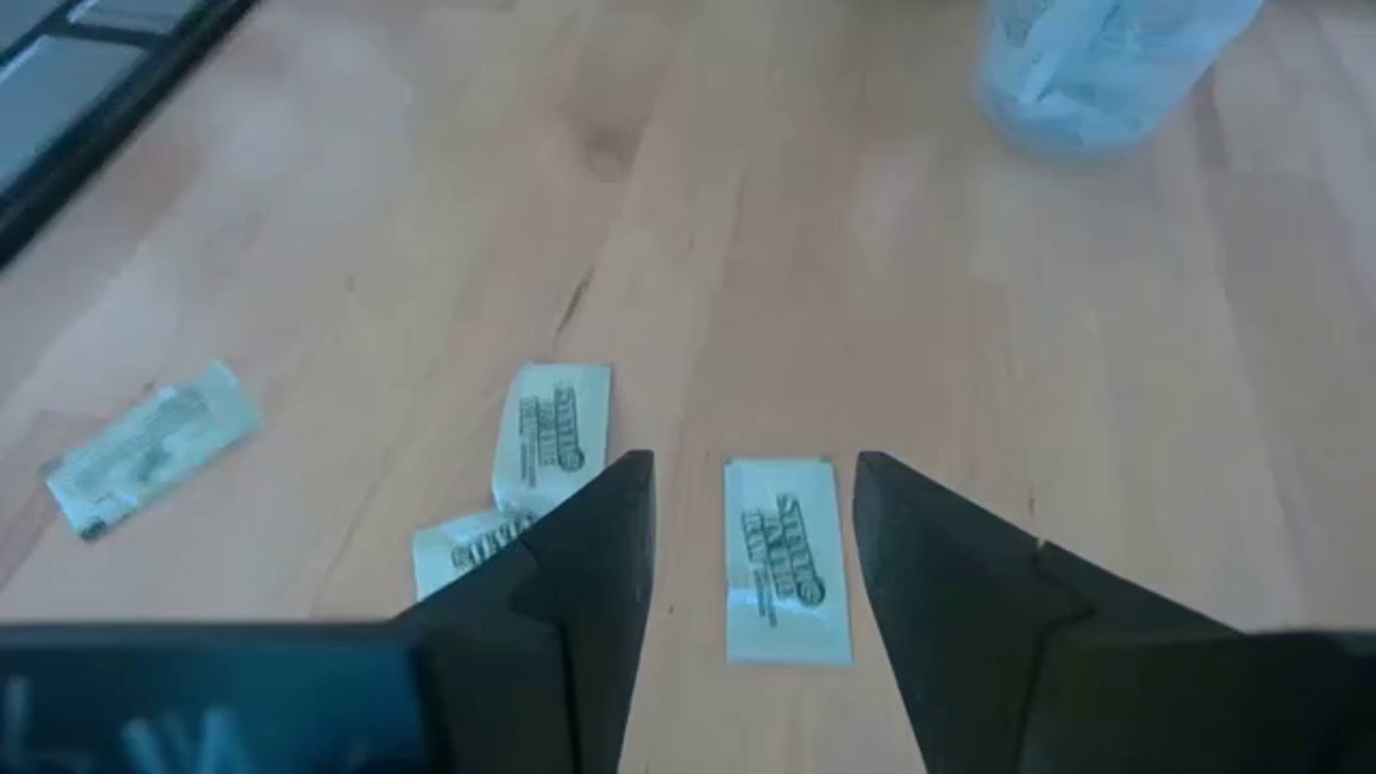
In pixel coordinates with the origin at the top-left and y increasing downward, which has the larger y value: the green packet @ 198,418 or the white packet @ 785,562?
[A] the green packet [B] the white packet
[B] the white packet

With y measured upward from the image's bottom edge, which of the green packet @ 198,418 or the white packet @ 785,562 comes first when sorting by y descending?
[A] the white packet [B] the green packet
[B] the green packet

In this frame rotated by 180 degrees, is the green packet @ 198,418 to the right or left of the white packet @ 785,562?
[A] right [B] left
[A] right

